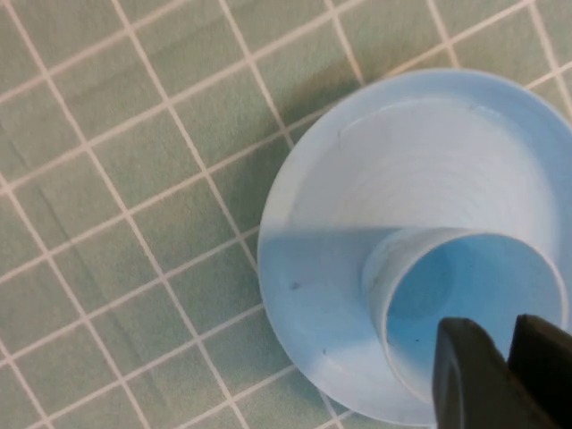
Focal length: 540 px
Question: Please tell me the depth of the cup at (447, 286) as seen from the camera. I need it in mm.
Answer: 297 mm

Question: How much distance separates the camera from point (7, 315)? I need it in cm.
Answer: 29 cm

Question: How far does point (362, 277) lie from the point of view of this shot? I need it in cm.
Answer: 29 cm

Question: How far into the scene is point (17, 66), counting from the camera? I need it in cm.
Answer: 28 cm

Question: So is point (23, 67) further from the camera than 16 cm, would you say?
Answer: yes

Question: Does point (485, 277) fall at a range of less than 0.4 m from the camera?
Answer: yes

